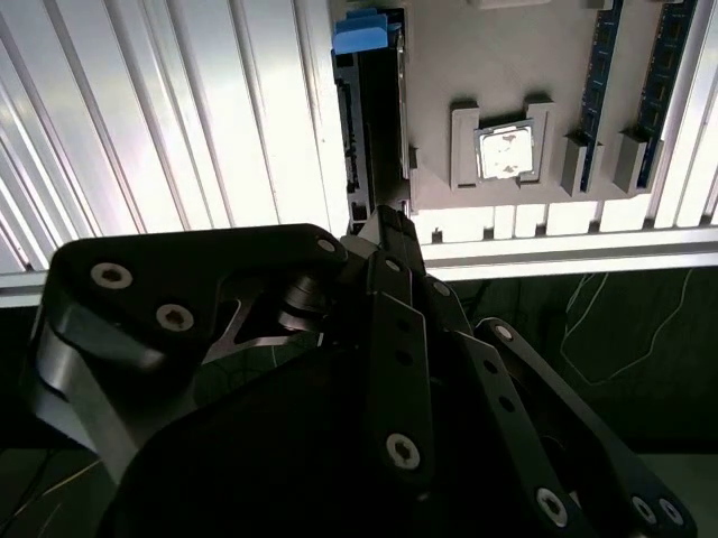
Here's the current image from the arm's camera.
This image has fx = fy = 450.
the camera and the spot at column 689, row 312 less than 300 cm apart? Write 1 for yes and 0 for no.
1
Find the distance between the spot at column 300, row 260 and the camera.
Approx. 10.3 cm
How far from the camera would you say the spot at column 237, row 110 is?
Approx. 30.8 cm
Any idea how far the spot at column 44, row 169 is from the spot at column 689, row 312?
Approx. 168.6 cm
